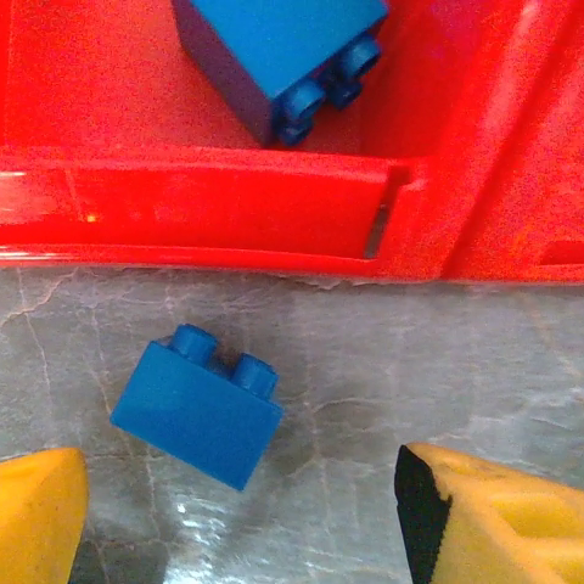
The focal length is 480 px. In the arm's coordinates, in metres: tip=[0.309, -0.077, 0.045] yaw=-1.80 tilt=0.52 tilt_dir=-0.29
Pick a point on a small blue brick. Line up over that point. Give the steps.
Small blue brick: pixel (209, 414)
Going straight down, the gripper lands at: (235, 464)
Offset right in the picture ≈ -0.004 m
Offset up in the picture ≈ 0.010 m
Picture right, in the arm's axes = (cos(yaw), sin(yaw)) = (cos(-1.80), sin(-1.80)) = (-0.227, -0.974)
Picture up, in the arm's axes = (-sin(yaw), cos(yaw)) = (0.974, -0.227)
Move = offset right × picture right + offset up × picture up = -0.004 × (-0.227, -0.974) + 0.010 × (0.974, -0.227) = (0.011, 0.002) m
New position = tip + move = (0.309, -0.077) + (0.011, 0.002) = (0.320, -0.075) m
Length of the move = √(0.011² + 0.002²) = 0.011 m
Lined up to begin with (within 0.02 m)? 0.011 < 0.02, so yes
